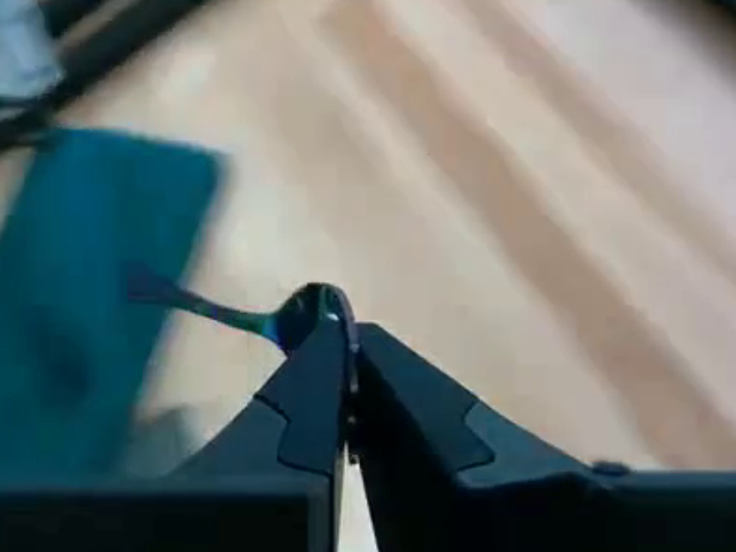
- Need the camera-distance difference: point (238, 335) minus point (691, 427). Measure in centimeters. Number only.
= 4.9
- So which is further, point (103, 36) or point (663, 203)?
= point (103, 36)
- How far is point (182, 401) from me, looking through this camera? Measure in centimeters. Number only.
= 27.6
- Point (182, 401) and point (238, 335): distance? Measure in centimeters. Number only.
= 4.0
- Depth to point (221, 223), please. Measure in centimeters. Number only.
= 30.1
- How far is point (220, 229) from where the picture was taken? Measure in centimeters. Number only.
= 30.1
